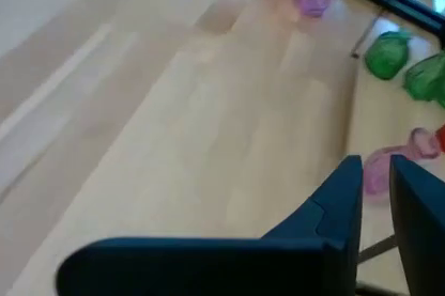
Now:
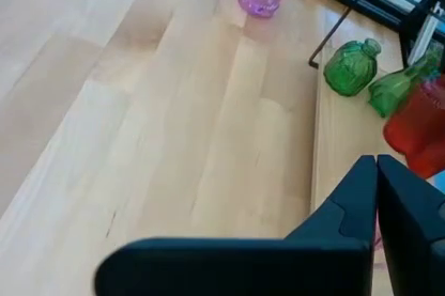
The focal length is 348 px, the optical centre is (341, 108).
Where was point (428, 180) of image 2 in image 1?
out of view
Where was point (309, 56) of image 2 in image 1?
[352, 48]
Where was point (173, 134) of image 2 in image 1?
[237, 96]
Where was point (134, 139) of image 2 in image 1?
[207, 97]
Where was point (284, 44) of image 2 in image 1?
[331, 38]
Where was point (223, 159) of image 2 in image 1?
[274, 120]
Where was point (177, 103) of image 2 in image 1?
[241, 74]
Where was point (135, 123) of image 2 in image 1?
[209, 85]
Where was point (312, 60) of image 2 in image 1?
[354, 52]
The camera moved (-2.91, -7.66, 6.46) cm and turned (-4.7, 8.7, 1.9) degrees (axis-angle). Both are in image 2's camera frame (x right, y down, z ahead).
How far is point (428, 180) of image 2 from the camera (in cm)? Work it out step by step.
Match in image 1: out of view, so can't triangulate
Depth ≈ 51.5 cm
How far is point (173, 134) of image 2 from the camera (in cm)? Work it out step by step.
Match in image 1: (237, 96)
Lens distortion: small
Without the rotation = (237, 96) rotated by (4.7, -8.7, -1.9) degrees = (174, 70)
Parallax in y = 70 - 134 = -64 px
Pixels from centre = 70 - 108 = -38 px
Depth = (focal length * move down - pixels from centre * move ahead) / parallax = (348 * (-7.66) - (-38) * 6.46) / (-64) = (-2665.68 - (-245.48)) / (-64) = -2420.2 / (-64) = 37.8 cm
